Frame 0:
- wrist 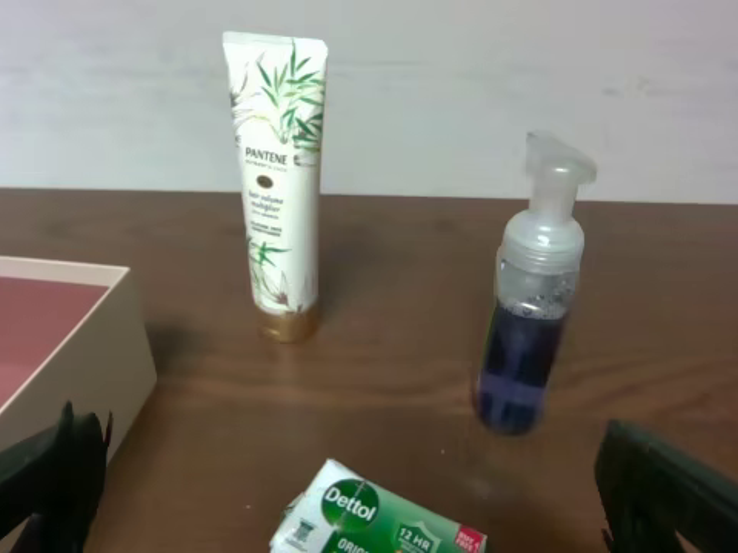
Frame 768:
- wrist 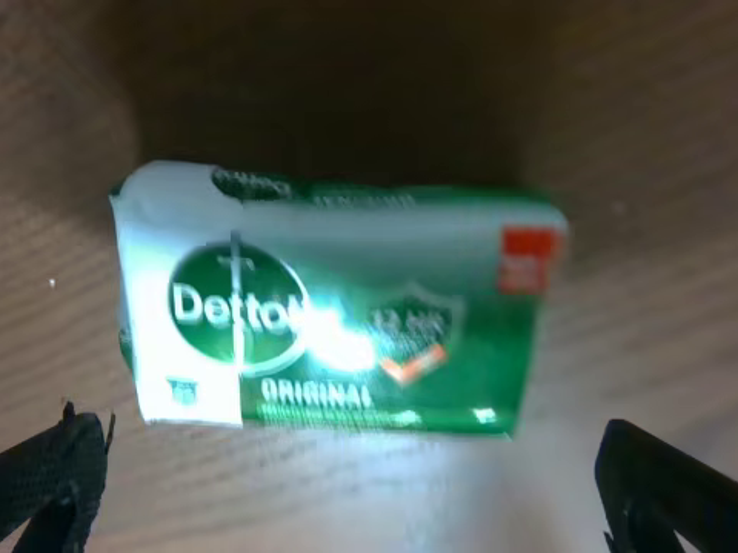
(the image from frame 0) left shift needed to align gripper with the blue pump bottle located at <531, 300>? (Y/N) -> N
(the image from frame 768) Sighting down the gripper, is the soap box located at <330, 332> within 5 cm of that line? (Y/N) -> Y
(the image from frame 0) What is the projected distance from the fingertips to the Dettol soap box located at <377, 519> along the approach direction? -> 8.8 cm
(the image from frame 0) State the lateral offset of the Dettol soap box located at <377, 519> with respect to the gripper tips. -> right 1.2 cm
